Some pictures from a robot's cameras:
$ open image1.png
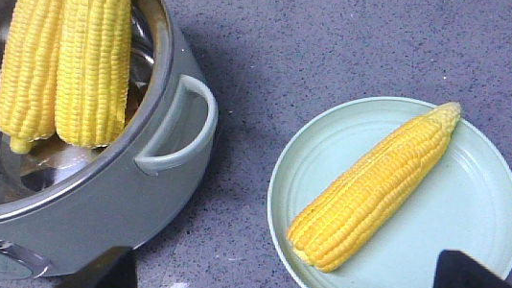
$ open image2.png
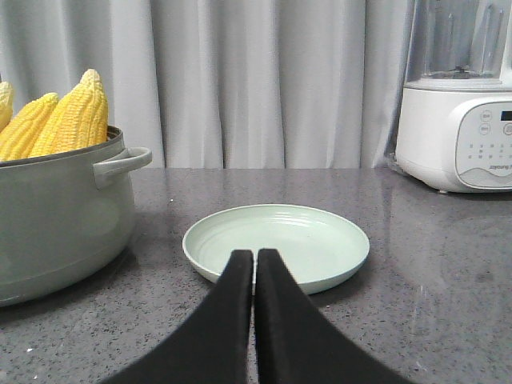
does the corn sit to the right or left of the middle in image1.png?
right
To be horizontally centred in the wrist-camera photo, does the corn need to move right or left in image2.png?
right
